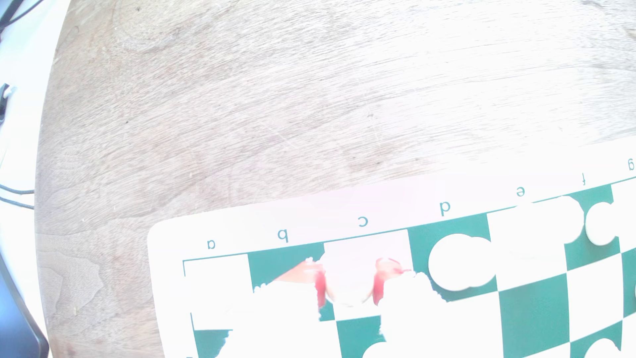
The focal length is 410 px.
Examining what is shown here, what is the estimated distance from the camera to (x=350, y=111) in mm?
193

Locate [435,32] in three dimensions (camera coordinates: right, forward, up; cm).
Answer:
(5.2, 19.3, 8.0)

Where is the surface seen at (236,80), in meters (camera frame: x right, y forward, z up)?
(-0.053, 0.208, 0.057)

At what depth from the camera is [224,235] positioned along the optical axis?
19.4cm

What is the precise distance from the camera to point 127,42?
9.14 inches

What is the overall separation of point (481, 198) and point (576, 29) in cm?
12.3

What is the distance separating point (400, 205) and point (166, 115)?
0.139m

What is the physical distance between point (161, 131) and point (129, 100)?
0.131ft

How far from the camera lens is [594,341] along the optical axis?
151mm

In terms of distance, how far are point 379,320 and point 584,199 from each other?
116 mm

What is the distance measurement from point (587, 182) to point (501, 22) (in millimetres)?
97

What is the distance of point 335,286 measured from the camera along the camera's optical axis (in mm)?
180

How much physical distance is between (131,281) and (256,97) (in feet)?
0.410

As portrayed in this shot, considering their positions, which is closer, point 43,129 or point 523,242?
point 523,242

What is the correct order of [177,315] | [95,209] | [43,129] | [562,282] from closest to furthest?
[562,282]
[177,315]
[95,209]
[43,129]

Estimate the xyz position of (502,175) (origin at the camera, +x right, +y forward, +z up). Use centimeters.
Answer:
(7.7, 17.5, 0.6)

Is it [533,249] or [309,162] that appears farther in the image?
[309,162]

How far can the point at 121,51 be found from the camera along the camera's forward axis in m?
0.232

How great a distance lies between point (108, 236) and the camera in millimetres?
208

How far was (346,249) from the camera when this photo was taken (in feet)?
0.599

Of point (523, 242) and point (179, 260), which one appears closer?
point (523, 242)

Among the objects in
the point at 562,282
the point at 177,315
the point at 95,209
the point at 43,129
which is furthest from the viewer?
the point at 43,129

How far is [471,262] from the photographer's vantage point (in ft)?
0.557
